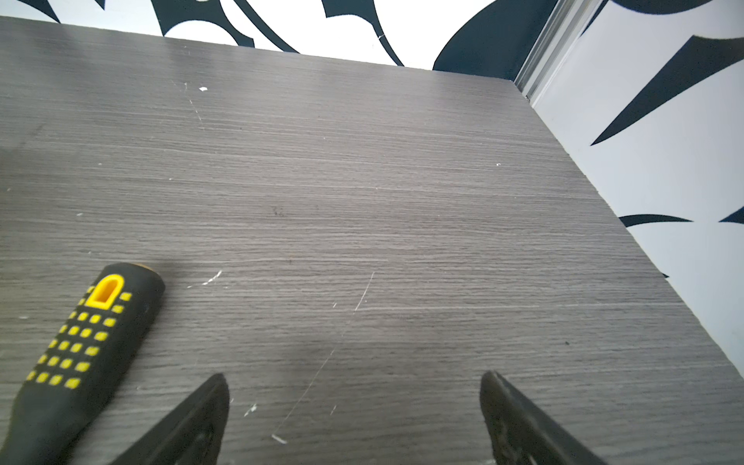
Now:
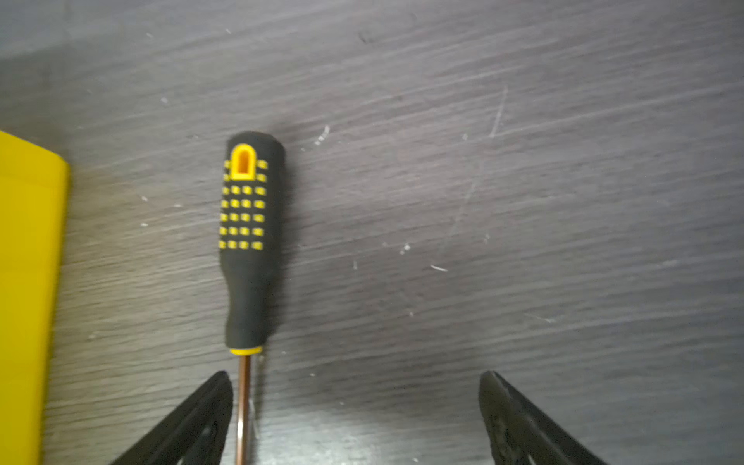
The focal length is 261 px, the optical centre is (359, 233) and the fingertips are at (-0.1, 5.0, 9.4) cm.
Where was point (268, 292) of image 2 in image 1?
[71, 448]
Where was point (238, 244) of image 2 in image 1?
[50, 378]
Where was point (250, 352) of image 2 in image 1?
out of view
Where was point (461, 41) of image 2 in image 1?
[347, 232]
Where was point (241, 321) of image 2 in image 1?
out of view
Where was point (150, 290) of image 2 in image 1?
out of view
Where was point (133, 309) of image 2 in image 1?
out of view
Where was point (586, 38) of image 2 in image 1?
[432, 252]
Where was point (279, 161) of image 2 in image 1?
[150, 295]
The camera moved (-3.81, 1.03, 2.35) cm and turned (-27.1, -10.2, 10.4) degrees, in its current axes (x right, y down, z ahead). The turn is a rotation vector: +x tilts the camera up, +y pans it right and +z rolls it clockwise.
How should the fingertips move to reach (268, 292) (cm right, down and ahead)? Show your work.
Same point in image 1: (71, 448)
Lens distortion: small, but non-square pixels can throw off triangulation
Depth by eye ≈ 12.9 cm
Right of the camera = (x − centre x) × depth / focal length = (268 − 359) × 12.9 / 261 = -4.5 cm
Down from the camera = (y − centre y) × depth / focal length = (292 − 233) × 12.9 / 261 = 2.9 cm
From the fingertips = (right, down, depth) − fingertips = (-4.5, 2.9, 12.9) − (-0.1, 5.0, 9.4) = (-4.4, -2.1, 3.5) cm
Would the fingertips close on that exact spot? no
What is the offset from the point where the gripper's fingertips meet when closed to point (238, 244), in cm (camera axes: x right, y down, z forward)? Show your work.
Same point in image 1: (50, 378)
Lens distortion: small, but non-square pixels can throw off triangulation
Depth by eye ≈ 11.1 cm
Right of the camera = (x − centre x) × depth / focal length = (238 − 359) × 11.1 / 261 = -5.1 cm
Down from the camera = (y − centre y) × depth / focal length = (244 − 233) × 11.1 / 261 = 0.5 cm
From the fingertips = (right, down, depth) − fingertips = (-5.1, 0.5, 11.1) − (-0.1, 5.0, 9.4) = (-5.0, -4.5, 1.7) cm
Would the fingertips close on that exact spot? no
